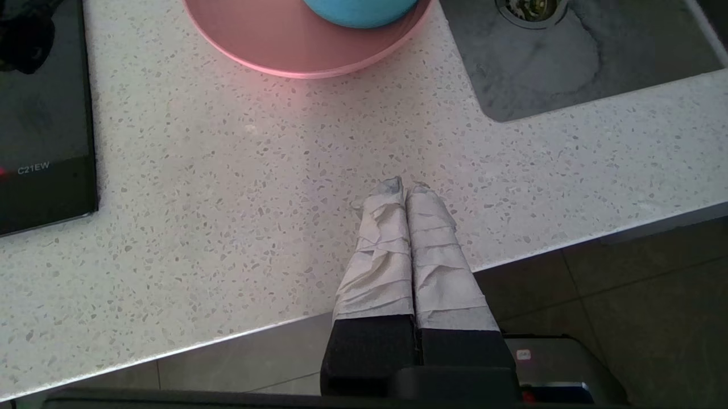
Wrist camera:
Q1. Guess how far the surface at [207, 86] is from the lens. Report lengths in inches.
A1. 11.5 inches

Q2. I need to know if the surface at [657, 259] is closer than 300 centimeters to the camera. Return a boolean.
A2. True

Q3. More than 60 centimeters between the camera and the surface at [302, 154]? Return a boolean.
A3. False

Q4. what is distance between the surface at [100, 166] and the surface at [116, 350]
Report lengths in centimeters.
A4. 13.6 centimeters

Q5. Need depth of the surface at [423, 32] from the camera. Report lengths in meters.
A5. 0.301 meters

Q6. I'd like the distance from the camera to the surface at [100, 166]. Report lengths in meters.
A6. 0.273 meters

